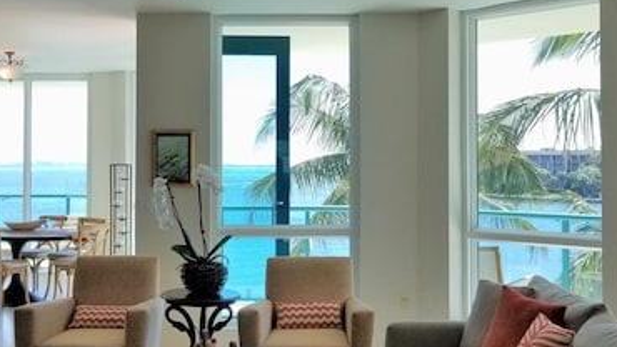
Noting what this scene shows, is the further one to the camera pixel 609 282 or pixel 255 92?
pixel 255 92

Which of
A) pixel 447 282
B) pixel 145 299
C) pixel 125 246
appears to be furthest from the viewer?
pixel 125 246

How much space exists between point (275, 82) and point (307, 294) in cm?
201

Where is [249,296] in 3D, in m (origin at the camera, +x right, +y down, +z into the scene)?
(-0.49, 1.01, 5.89)

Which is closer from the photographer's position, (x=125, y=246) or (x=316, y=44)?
(x=316, y=44)

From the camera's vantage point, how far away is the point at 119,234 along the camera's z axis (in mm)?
9318

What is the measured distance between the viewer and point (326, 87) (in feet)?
19.2

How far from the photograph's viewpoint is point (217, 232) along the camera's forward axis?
226 inches

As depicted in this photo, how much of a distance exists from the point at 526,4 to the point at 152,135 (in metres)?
3.02

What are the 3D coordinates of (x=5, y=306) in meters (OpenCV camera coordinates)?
(-3.14, 1.38, 7.43)

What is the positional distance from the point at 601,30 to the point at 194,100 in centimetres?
301

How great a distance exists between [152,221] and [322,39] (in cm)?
202

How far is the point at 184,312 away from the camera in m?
3.67

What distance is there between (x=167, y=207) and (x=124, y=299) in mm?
1309

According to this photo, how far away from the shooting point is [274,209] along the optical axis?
19.2 feet

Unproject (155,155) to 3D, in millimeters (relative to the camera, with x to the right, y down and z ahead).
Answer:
(-1198, -138, 5609)

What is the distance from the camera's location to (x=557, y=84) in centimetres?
525

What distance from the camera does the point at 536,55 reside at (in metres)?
5.38

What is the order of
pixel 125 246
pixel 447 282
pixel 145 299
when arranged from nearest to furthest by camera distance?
pixel 145 299
pixel 447 282
pixel 125 246

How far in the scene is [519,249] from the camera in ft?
17.8

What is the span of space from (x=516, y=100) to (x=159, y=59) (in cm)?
280

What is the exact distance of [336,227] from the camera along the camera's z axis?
5824 millimetres

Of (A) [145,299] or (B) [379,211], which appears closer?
(A) [145,299]
